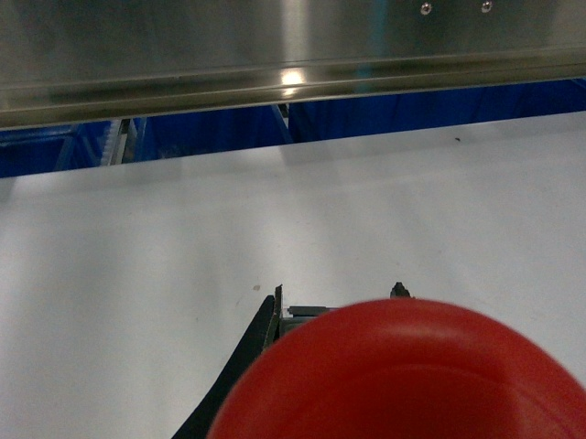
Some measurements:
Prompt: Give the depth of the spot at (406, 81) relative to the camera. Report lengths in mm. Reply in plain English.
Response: The spot at (406, 81) sits 329 mm from the camera.

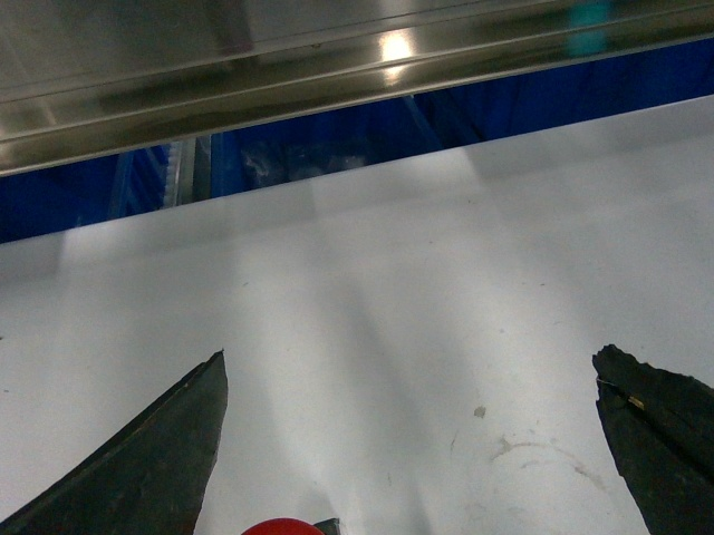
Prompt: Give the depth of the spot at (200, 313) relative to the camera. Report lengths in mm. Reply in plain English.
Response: The spot at (200, 313) sits 245 mm from the camera.

